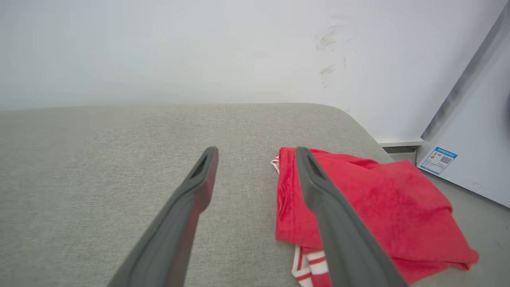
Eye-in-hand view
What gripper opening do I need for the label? 104 mm
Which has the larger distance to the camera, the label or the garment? the label
